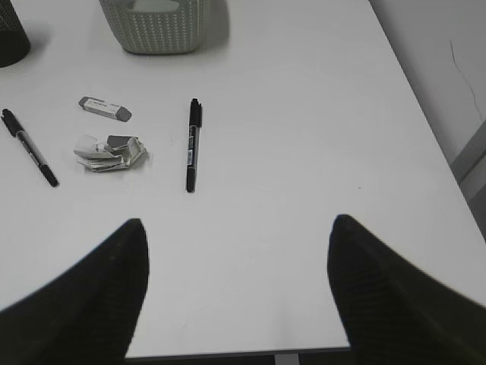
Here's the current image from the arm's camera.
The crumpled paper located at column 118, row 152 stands 3.5 centimeters high.
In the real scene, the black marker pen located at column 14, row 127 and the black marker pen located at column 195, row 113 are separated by 20.8 centimeters, point to point.
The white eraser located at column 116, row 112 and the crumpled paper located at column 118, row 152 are 8.0 centimeters apart.
